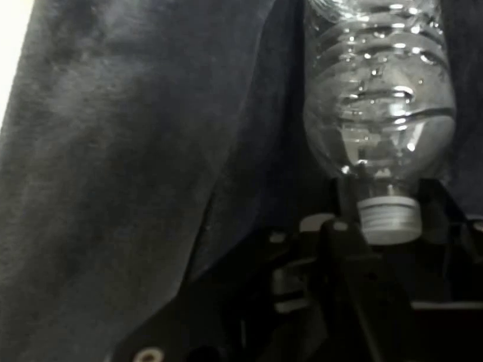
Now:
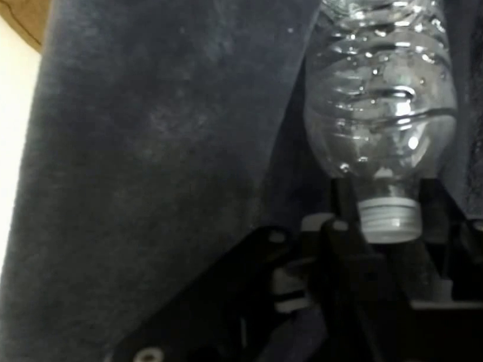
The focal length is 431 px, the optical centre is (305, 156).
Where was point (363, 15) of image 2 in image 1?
moved
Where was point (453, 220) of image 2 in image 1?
on the gripper
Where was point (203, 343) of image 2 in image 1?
on the gripper
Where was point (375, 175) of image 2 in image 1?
moved
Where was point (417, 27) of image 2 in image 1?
moved
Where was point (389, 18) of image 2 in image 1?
moved
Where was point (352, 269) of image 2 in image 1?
on the gripper
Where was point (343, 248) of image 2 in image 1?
on the gripper
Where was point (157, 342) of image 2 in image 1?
on the gripper
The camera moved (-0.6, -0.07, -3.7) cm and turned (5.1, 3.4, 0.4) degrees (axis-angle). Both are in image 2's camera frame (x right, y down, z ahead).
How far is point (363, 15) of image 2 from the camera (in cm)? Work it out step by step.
Same point in image 1: it moved, so can't triangulate
Depth by eye ≈ 17.3 cm
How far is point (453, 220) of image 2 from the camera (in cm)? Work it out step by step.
Same point in image 1: it moves with the camera, so can't triangulate
Depth by eye ≈ 13.4 cm
